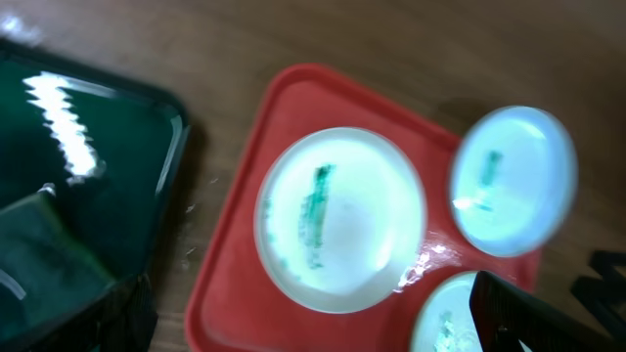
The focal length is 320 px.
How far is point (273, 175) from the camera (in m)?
0.302
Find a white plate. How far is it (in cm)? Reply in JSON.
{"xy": [335, 267], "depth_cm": 33.5}
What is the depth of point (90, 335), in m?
0.069
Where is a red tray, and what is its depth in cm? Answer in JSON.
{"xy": [245, 318], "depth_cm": 30.4}
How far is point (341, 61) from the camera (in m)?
0.345
